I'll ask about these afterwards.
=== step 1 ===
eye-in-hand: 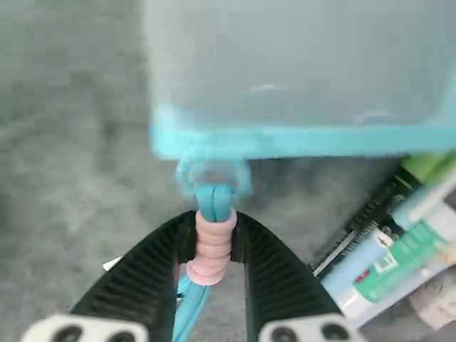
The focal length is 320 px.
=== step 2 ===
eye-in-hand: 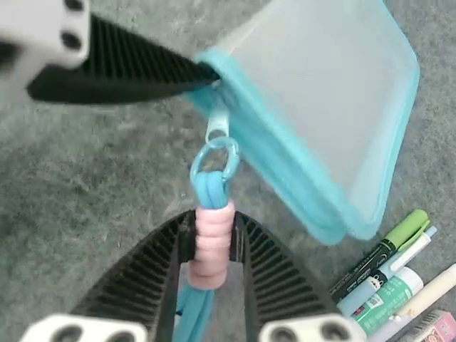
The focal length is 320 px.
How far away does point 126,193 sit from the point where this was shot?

around 21.6 centimetres

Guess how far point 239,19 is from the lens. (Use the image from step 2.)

around 25.8 centimetres

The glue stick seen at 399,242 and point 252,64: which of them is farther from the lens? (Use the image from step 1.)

the glue stick seen at 399,242

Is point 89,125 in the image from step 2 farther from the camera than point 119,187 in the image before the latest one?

yep

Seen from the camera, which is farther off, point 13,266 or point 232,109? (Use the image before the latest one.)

point 13,266

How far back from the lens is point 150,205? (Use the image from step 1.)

around 16.5 centimetres

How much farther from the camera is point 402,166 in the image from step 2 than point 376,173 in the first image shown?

11.3 centimetres

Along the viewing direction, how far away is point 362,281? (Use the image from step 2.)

around 23.6 centimetres

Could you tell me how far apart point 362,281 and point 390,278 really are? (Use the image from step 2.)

around 2.1 centimetres

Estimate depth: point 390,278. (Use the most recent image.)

around 23.7 centimetres

